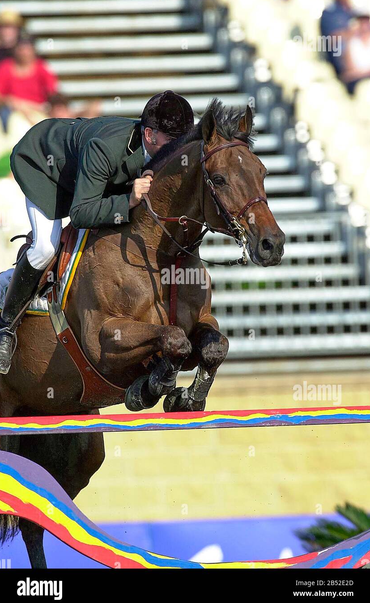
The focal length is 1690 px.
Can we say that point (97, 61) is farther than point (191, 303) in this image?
Yes

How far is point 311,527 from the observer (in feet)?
29.9

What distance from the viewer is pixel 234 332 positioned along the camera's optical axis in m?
14.4

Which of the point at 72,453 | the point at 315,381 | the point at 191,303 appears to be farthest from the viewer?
the point at 315,381

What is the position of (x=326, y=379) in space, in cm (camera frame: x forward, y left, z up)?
(1378, -115, -64)

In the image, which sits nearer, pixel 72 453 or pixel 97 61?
pixel 72 453

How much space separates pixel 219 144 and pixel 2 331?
1.42 m

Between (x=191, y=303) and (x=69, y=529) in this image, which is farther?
(x=191, y=303)

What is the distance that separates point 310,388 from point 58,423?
317 inches

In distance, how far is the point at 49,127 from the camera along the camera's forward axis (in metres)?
6.95

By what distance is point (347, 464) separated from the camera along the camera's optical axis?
12565mm

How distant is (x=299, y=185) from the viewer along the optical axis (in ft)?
55.3

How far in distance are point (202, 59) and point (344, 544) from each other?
535 inches

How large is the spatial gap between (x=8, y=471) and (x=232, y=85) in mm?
13070

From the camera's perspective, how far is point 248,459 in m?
12.6

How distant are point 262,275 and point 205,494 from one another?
2789 mm

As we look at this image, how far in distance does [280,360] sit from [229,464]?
7.12ft

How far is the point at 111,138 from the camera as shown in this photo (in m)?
6.46

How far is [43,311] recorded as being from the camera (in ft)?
23.1

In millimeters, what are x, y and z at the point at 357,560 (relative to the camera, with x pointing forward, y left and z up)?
(5556, -565, -849)

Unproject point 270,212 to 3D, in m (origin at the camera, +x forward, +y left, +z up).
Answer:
(5.95, -0.30, 0.31)

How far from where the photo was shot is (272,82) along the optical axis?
18.6m
